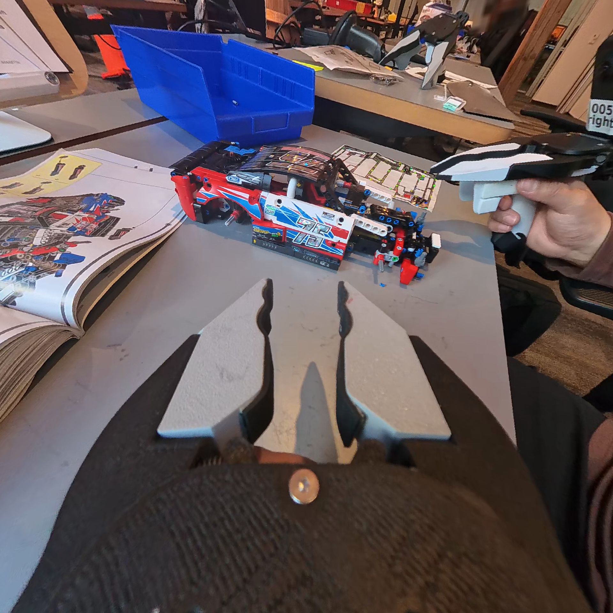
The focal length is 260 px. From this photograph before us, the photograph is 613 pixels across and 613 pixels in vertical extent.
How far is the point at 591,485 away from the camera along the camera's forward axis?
0.24m

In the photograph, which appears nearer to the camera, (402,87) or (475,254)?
(475,254)

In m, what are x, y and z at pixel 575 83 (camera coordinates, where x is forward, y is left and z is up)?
(4.673, -4.882, 4.046)

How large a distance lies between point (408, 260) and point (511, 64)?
3.83 meters

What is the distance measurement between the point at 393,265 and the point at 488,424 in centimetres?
24.2

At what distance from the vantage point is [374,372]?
0.260 ft

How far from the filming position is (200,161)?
285 millimetres

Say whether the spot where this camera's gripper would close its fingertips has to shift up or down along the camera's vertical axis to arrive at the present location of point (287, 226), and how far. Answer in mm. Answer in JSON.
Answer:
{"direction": "up", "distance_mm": 66}

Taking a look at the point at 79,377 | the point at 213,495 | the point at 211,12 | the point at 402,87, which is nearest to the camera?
the point at 213,495

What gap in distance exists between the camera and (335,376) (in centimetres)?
19.1

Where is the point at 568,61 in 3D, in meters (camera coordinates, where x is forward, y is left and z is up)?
(4.570, -4.649, 4.360)

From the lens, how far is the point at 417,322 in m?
0.24

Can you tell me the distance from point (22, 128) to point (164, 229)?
319 mm

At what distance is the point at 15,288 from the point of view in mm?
168

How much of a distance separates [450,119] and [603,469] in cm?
55.4

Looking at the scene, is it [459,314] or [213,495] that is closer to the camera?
[213,495]

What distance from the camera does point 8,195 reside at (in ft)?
0.80

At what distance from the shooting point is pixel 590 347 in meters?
1.21

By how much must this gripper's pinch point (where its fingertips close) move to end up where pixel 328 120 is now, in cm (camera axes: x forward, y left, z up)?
(43.0, -5.0, 40.7)

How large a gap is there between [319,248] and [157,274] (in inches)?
6.09

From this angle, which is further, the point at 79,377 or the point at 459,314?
the point at 459,314

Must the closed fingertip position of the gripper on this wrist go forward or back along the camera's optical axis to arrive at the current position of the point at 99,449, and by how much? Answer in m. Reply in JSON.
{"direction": "back", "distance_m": 0.093}

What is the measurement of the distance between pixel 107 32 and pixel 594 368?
10.178ft

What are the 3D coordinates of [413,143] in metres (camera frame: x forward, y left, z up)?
(0.559, -0.232, 0.353)

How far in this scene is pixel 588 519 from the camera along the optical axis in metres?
0.23

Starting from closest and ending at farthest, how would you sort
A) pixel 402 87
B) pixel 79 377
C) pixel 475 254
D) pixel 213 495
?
pixel 213 495, pixel 79 377, pixel 475 254, pixel 402 87

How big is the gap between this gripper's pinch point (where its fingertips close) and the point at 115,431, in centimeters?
11.1
